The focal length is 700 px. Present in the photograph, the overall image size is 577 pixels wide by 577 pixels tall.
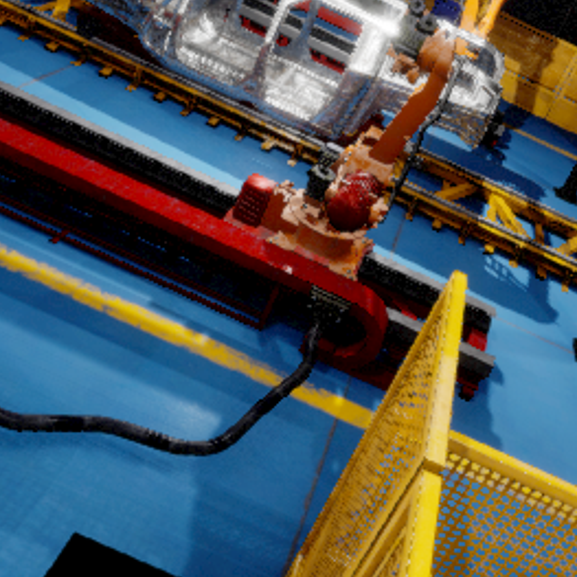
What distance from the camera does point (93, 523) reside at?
4072mm

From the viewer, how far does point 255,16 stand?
10.4m

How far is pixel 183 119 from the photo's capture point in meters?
7.77

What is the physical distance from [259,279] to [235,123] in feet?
9.15

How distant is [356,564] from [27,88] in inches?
251

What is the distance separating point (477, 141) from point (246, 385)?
367 centimetres

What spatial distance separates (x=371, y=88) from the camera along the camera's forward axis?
7066mm

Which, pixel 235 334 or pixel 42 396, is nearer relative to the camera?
pixel 42 396

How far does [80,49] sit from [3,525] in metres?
5.73

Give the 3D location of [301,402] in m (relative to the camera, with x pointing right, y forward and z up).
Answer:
(0.13, 5.13, -0.75)

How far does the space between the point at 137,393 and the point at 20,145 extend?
2.02 metres

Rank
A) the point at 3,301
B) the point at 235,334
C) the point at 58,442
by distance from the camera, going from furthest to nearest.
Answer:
the point at 235,334 > the point at 3,301 > the point at 58,442

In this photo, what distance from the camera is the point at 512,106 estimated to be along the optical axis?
1260 centimetres

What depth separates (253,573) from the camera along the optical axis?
4106mm

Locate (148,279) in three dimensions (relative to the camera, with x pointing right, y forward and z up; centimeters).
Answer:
(-101, 562, 12)

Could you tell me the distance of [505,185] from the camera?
30.9 feet

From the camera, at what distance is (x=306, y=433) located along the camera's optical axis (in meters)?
4.94

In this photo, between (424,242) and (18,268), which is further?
(424,242)

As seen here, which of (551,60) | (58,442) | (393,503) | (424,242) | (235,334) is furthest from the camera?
(551,60)

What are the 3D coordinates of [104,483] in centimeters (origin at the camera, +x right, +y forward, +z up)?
(-95, 426, -101)

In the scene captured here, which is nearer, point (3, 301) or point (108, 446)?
point (108, 446)

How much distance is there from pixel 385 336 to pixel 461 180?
366 cm

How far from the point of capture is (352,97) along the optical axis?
7.11 m
